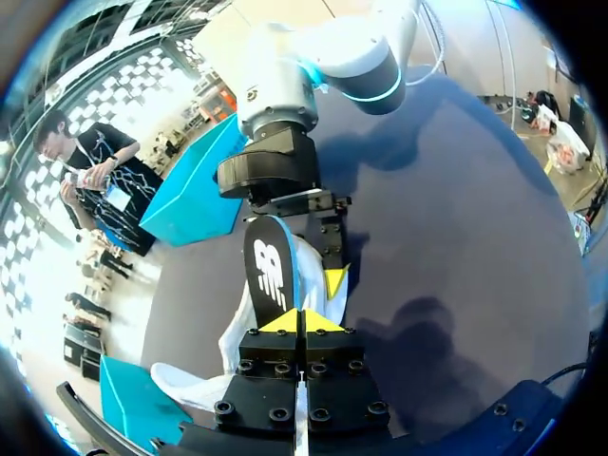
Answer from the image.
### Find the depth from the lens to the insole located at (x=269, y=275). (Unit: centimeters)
16.2 centimeters

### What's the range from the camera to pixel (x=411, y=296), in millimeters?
191 millimeters

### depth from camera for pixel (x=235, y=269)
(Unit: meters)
0.351 meters

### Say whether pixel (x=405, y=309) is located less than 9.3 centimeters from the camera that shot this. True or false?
False

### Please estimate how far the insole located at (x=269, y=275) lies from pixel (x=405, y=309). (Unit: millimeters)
150 millimeters

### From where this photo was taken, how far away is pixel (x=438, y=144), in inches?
10.6 inches

